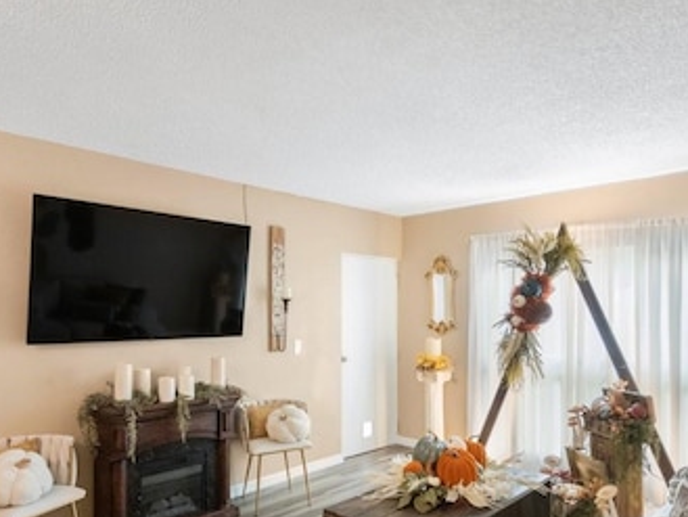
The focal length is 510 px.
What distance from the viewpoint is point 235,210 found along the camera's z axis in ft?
13.7

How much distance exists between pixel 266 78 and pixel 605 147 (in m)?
2.22

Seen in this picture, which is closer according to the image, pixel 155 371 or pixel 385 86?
pixel 385 86

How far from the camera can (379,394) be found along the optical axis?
5.36 meters

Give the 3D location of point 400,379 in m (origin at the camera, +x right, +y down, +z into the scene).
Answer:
(0.61, 1.35, 5.48)

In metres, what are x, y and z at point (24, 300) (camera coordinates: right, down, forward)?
(-1.94, 0.27, 3.08)

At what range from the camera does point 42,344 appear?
3094mm

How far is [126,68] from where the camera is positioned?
2.30 metres

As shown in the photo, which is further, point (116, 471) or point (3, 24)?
point (116, 471)

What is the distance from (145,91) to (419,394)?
13.0 feet

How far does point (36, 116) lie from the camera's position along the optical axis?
2852 millimetres

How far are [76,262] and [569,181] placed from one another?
364 cm

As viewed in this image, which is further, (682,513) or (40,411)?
(40,411)

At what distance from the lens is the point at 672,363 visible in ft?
12.3

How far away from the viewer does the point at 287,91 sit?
2527 mm

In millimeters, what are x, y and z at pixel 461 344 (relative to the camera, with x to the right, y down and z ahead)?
(1153, 877, 5026)

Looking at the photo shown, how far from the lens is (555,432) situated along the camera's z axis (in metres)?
4.28

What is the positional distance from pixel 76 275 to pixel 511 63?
8.90ft

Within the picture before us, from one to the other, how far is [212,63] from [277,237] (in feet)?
7.39

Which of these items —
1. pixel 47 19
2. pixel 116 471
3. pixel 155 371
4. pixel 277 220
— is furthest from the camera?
pixel 277 220

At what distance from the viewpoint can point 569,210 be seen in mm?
4420

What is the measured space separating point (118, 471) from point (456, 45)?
2887 millimetres

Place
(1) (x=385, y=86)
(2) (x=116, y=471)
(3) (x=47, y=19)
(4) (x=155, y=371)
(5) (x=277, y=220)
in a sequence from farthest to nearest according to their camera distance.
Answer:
(5) (x=277, y=220) → (4) (x=155, y=371) → (2) (x=116, y=471) → (1) (x=385, y=86) → (3) (x=47, y=19)
